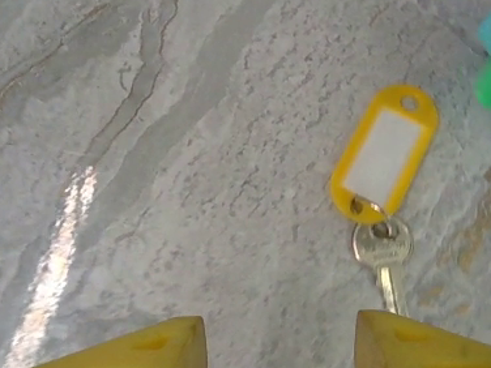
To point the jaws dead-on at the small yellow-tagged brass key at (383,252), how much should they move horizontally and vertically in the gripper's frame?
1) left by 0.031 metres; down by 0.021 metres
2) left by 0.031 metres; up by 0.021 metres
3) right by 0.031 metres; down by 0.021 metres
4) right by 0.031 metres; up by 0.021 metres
3)
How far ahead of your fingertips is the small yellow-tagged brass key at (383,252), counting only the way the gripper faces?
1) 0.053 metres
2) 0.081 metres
1)
